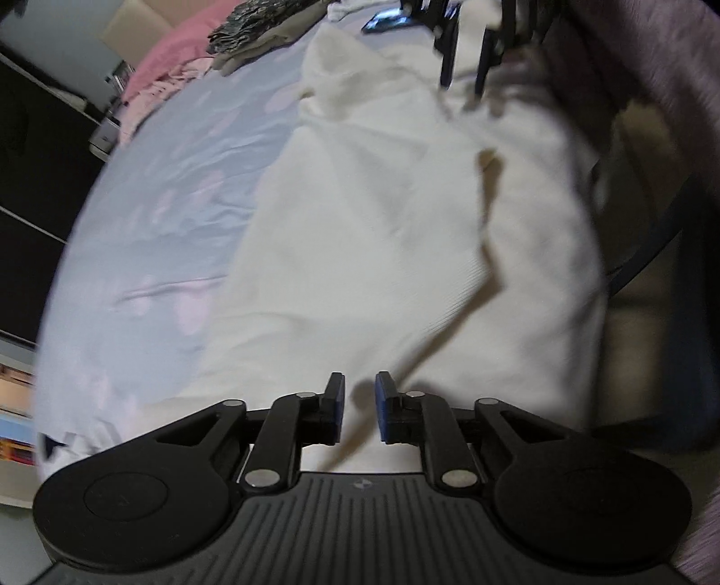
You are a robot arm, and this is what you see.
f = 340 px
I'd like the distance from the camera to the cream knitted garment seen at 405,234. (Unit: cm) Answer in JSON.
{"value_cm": 21}
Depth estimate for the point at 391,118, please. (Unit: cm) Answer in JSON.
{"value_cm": 26}
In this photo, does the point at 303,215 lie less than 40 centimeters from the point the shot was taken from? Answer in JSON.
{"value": true}
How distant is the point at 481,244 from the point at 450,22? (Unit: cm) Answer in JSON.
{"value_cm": 15}
